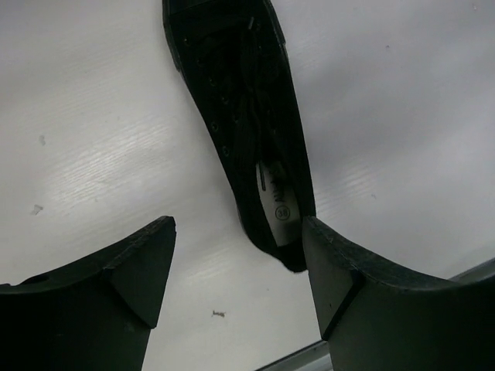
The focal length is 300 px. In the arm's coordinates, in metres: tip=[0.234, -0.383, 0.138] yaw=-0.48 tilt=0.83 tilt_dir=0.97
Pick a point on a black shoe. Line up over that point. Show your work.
Black shoe: pixel (226, 42)
Going straight down, the gripper lands at: (226, 198)
Error right in the image ≈ -0.001 m
Error up in the image ≈ 0.118 m
Image right, in the arm's axes = (cos(yaw), sin(yaw)) = (cos(-0.48), sin(-0.48)) = (0.887, -0.462)
Image up, in the arm's axes = (-sin(yaw), cos(yaw)) = (0.462, 0.887)
Move = error right × image right + error up × image up = -0.001 × (0.887, -0.462) + 0.118 × (0.462, 0.887) = (0.054, 0.105) m
New position = tip + move = (0.234, -0.383) + (0.054, 0.105) = (0.288, -0.278) m
Distance to move = √(0.054² + 0.105²) = 0.118 m
Lined up before moving (within 0.02 m)? 0.118 ≥ 0.02, so no
